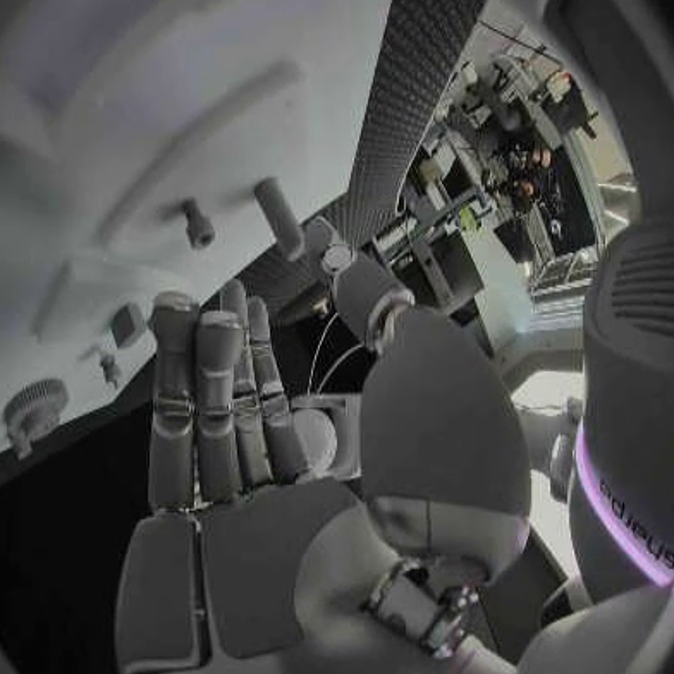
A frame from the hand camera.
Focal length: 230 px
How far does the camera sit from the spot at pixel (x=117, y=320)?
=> 0.110 m.
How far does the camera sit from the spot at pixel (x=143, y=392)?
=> 0.325 m.
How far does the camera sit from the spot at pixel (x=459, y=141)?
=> 1.999 m.
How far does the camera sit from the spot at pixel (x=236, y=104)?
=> 0.071 m.
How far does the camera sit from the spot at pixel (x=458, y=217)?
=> 1.250 m.
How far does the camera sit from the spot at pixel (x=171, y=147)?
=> 0.069 m.
